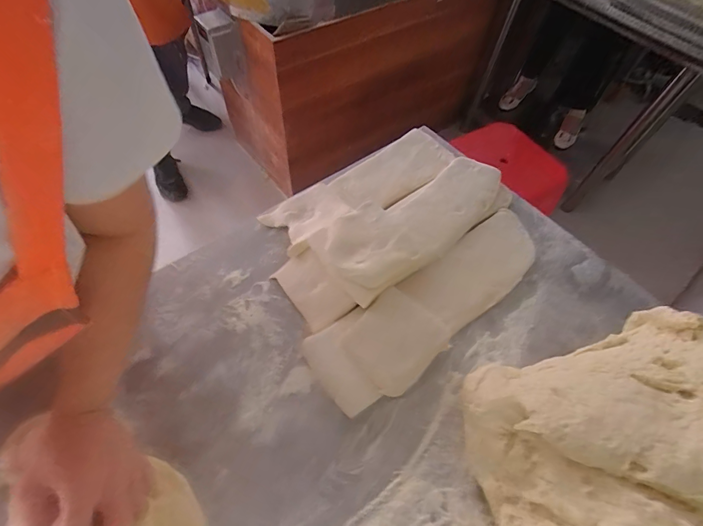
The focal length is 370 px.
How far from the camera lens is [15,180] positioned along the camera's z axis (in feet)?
0.597

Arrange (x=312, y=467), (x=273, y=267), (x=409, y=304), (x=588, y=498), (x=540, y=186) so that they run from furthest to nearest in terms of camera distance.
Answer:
(x=540, y=186), (x=273, y=267), (x=409, y=304), (x=312, y=467), (x=588, y=498)

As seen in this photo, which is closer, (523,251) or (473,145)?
(523,251)

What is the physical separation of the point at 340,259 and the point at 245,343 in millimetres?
169

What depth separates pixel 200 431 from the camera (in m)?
0.431

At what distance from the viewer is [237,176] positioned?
6.007 ft

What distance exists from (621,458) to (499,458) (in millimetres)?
104

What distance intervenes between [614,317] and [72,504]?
663 millimetres

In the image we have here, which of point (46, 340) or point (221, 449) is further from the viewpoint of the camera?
point (221, 449)

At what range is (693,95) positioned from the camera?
139.1cm

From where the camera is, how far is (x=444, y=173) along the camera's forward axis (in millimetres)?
639

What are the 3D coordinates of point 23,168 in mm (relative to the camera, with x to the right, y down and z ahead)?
(-161, -46, 180)

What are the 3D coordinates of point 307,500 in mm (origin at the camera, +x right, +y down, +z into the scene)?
(-48, 261, 403)

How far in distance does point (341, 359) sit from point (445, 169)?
383 millimetres

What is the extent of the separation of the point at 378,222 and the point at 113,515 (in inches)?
16.27

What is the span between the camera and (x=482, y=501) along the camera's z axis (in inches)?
15.97

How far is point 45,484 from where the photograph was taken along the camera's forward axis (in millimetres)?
311

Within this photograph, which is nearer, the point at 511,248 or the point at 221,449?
the point at 221,449

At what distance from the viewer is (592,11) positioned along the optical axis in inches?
41.12

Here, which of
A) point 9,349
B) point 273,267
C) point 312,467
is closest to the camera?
point 9,349

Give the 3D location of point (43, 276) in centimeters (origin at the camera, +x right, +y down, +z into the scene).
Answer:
(-19.3, 0.9, 23.0)

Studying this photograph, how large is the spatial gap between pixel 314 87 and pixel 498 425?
46.68 inches

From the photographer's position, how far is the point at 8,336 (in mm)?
236
